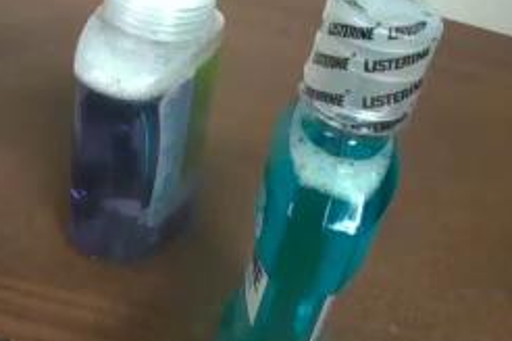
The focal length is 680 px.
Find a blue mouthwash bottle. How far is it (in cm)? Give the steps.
Location: (334, 163)
Endpoints: (256, 203), (372, 237)
Size in the image = sqrt((372 - 256)^2 + (237 - 203)^2) = 121 px
Real size: about 3.6 cm
Depth = focal length * real size / size in the image = 680 * 3.6 / 121 = 20.2 cm
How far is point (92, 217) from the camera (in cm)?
29.2
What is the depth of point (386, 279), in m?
0.344
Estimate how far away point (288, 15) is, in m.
0.550
